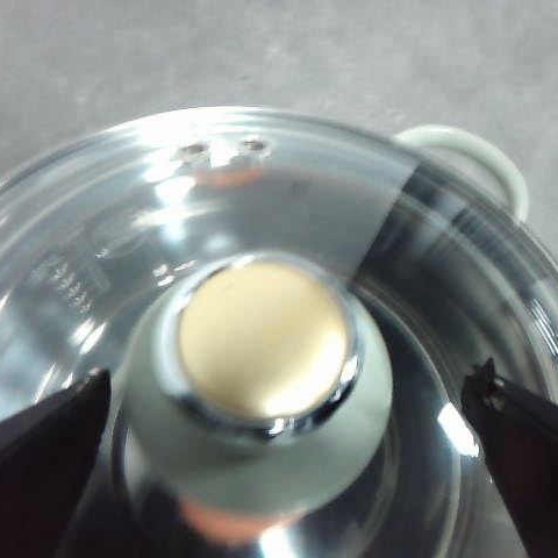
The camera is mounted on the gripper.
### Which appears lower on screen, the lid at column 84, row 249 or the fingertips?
the fingertips

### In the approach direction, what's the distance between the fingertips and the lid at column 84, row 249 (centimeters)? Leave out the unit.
7.7

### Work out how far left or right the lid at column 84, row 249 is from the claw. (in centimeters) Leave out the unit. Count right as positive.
-7.8

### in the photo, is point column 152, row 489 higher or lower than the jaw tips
lower

